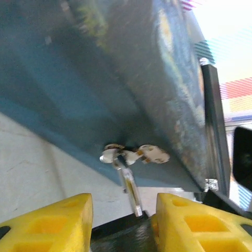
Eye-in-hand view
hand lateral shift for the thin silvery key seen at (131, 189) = Right by 0.4 cm.
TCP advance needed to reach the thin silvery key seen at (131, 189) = 1.2 cm.
